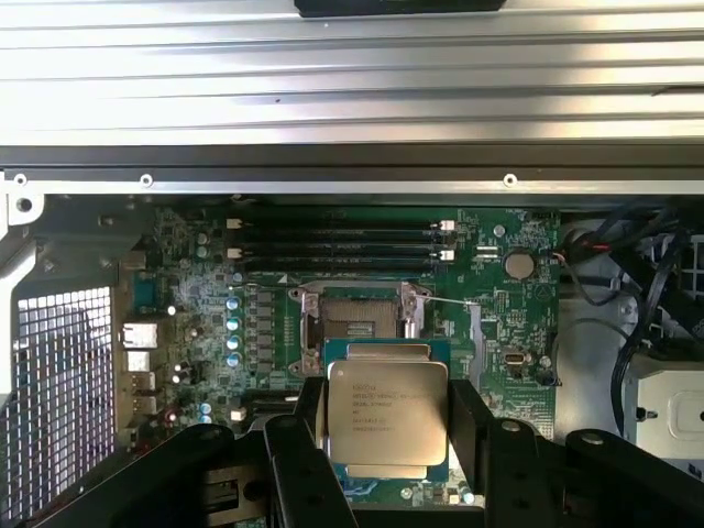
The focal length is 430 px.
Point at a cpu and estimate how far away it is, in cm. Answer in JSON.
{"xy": [387, 413], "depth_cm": 13.8}
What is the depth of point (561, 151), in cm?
16.2
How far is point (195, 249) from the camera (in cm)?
32.2
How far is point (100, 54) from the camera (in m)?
0.34
